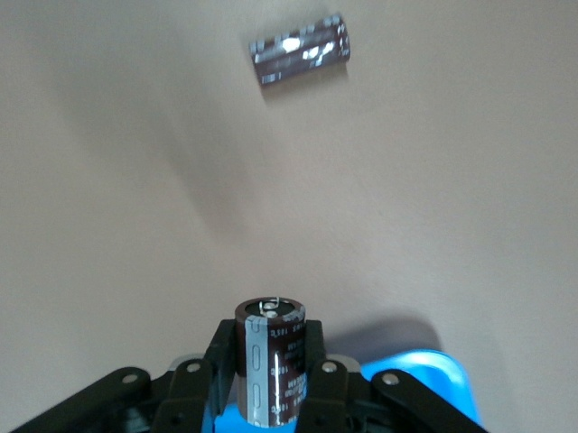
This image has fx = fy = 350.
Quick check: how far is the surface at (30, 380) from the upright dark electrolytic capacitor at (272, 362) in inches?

11.3

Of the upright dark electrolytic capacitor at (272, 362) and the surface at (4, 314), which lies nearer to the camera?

upright dark electrolytic capacitor at (272, 362)

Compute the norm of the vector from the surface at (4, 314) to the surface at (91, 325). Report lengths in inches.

2.8

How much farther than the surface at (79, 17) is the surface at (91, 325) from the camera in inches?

2.1

